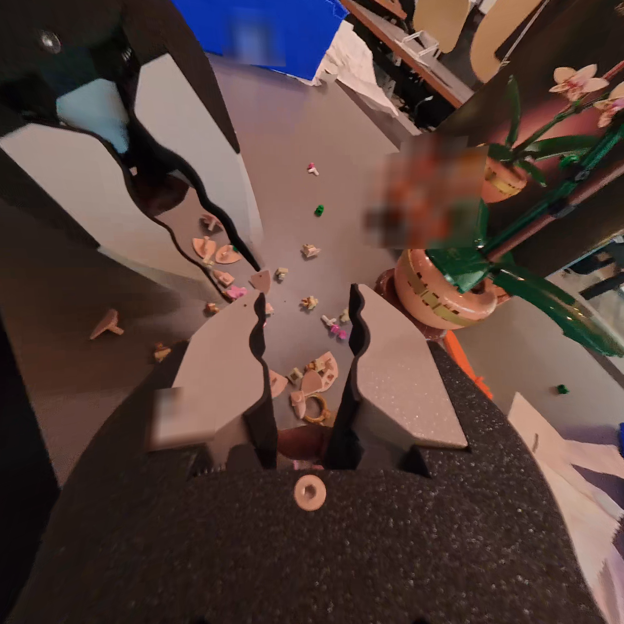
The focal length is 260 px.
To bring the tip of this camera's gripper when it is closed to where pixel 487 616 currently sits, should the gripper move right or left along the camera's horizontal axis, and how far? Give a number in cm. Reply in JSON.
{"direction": "right", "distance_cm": 2.6}

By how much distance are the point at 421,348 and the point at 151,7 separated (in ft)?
0.519

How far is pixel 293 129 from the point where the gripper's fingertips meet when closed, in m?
0.325

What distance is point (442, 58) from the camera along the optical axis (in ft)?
7.252

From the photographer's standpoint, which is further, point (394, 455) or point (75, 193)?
point (75, 193)

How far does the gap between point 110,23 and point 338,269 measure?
0.197 m

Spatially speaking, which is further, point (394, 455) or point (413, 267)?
point (413, 267)

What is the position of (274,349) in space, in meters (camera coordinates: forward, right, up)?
(0.181, -0.026, -0.026)

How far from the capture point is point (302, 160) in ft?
1.075

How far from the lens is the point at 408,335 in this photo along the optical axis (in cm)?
9.5

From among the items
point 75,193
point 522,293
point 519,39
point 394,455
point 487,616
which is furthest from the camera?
point 519,39

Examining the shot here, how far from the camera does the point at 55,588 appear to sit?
4.1 centimetres

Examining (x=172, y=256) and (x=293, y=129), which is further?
(x=293, y=129)

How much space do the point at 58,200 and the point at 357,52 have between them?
853 mm

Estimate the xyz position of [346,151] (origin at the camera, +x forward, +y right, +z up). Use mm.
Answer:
(400, 53, 245)

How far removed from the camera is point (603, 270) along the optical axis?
2694 mm

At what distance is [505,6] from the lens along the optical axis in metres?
0.310

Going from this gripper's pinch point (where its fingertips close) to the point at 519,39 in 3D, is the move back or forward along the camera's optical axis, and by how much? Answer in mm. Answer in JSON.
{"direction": "forward", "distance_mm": 149}

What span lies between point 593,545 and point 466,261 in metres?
0.224

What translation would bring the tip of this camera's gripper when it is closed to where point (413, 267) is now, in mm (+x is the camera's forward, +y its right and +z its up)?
(47, 76, 22)

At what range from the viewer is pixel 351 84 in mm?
570

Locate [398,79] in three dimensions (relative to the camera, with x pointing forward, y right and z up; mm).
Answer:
(1592, 529, 1416)

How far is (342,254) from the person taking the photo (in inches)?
10.49

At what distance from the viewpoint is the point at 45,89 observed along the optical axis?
0.092 m

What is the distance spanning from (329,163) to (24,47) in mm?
316

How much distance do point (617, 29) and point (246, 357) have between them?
15.47 inches

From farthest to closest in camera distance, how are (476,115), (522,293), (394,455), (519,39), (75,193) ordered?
(519,39)
(476,115)
(522,293)
(75,193)
(394,455)
